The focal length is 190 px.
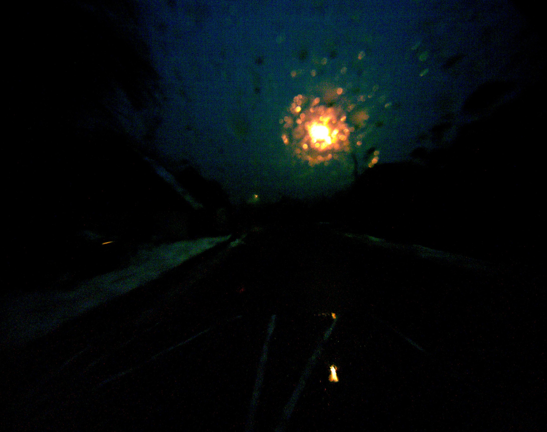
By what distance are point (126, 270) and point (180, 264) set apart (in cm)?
145

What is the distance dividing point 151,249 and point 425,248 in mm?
13579

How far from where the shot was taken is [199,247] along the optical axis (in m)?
9.81

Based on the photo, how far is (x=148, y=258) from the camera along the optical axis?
7.88 metres

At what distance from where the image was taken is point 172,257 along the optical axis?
743 cm

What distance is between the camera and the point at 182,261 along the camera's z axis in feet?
22.2

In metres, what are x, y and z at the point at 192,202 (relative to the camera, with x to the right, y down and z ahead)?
(-6.79, -1.29, 15.93)

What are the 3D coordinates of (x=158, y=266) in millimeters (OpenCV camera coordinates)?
(-3663, 1530, 6070)

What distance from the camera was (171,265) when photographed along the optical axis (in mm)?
6148

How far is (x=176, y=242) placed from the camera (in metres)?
14.4

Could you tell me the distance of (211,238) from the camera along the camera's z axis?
16853mm

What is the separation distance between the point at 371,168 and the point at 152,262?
39.2m

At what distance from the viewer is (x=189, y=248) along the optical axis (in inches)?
385

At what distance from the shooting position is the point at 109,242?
5131 mm

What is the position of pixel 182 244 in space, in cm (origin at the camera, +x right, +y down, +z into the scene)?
(-618, 174, 1286)
